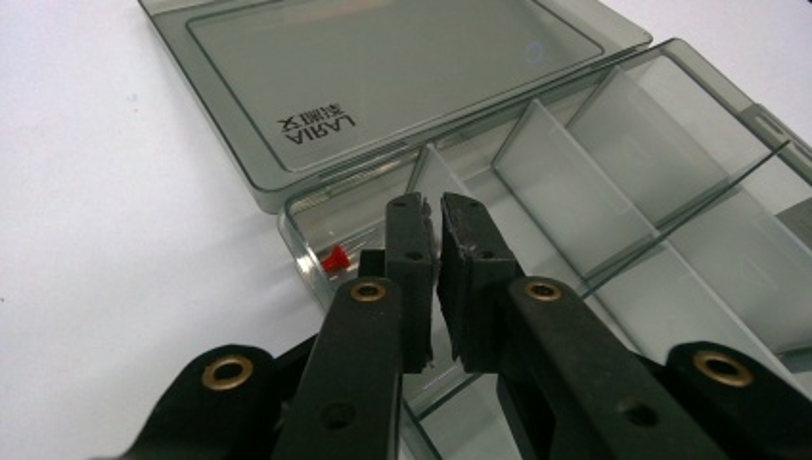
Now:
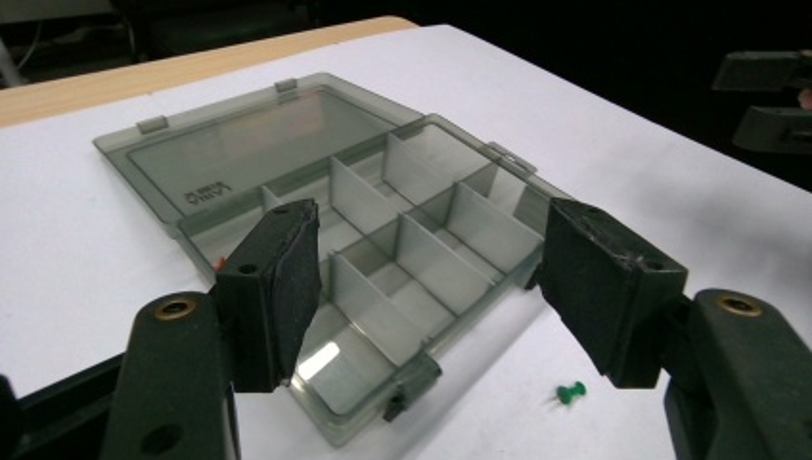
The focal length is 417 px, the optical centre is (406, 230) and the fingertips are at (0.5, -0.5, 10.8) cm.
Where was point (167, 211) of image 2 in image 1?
[255, 155]
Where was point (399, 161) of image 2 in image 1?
[612, 113]
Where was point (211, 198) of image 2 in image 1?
[324, 136]
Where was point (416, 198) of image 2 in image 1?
[631, 183]
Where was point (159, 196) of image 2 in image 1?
[241, 118]
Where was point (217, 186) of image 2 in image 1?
[331, 114]
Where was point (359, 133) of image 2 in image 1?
[531, 42]
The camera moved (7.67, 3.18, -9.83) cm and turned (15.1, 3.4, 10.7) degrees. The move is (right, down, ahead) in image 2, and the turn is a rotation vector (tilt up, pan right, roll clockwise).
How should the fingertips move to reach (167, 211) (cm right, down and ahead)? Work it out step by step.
Same point in image 1: (255, 155)
Lens distortion: small
With the camera's turn undone = (255, 155) rotated by (-15.1, -3.4, -10.7) degrees = (226, 297)
Shift in y = 297 - 211 = 86 px
Pixels from centre = 297 - 230 = 67 px
Depth = (focal length × move down - pixels from centre × move ahead) / shift = (417 × 3.18 - 67 × (-9.83)) / 86 = (1326.06 - (-658.61)) / 86 = 1984.67 / 86 = 23.1 cm
Right of the camera = (x - centre x) × depth / focal length = (167 - 406) × 23.1 / 417 = -13.2 cm
Down from the camera = (y - centre y) × depth / focal length = (211 - 230) × 23.1 / 417 = -1.1 cm
Offset = (right, down, depth) - fingertips = (-13.2, -1.1, 23.1) - (0.5, -0.5, 10.8) = (-13.7, -0.6, 12.3) cm
Between the fingers? no
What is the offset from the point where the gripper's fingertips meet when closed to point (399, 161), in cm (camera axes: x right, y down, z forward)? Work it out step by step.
Same point in image 1: (612, 113)
Lens distortion: small
With the camera's turn undone = (612, 113) rotated by (-15.1, -3.4, -10.7) degrees = (560, 196)
Shift in x = 560 - 399 = 161 px
Pixels from centre = 560 - 406 = 154 px
Depth = (focal length × move right - pixels from centre × move ahead) / shift = (417 × 7.67 - 154 × (-9.83)) / 161 = (3198.39 - (-1513.82)) / 161 = 4712.21 / 161 = 29.3 cm
Right of the camera = (x - centre x) × depth / focal length = (399 - 406) × 29.3 / 417 = -0.5 cm
Down from the camera = (y - centre y) × depth / focal length = (161 - 230) × 29.3 / 417 = -4.8 cm
Offset = (right, down, depth) - fingertips = (-0.5, -4.8, 29.3) - (0.5, -0.5, 10.8) = (-1.0, -4.3, 18.5) cm
Between the fingers? no
